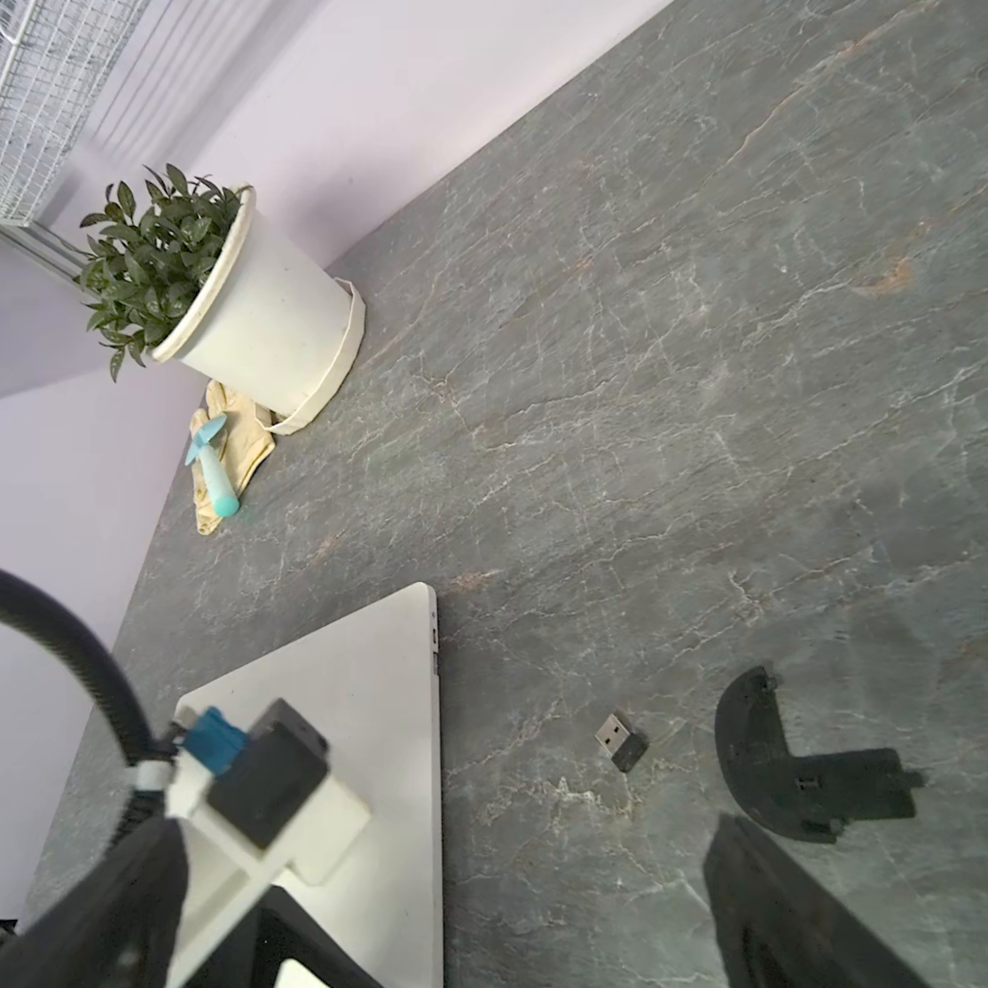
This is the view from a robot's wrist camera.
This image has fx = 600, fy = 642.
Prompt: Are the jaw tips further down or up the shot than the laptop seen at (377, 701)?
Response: In the shot, the jaw tips appear further down.

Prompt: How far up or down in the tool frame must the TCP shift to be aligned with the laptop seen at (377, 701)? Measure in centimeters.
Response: The up/down move of the end effector in its own frame that lines it up with the laptop seen at (377, 701) is 15.4 centimeters down.

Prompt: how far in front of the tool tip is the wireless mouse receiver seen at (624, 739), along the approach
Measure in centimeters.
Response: 12.2 centimeters.

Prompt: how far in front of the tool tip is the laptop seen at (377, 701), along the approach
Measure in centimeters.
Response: 20.1 centimeters.

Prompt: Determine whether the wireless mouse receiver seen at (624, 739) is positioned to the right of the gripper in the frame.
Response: Yep.

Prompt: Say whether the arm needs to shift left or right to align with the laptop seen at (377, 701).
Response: Easy: left.

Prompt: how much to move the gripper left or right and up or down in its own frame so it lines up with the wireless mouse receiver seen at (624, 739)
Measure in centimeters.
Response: Move the gripper 7.5 centimeters right and 10.0 centimeters down.

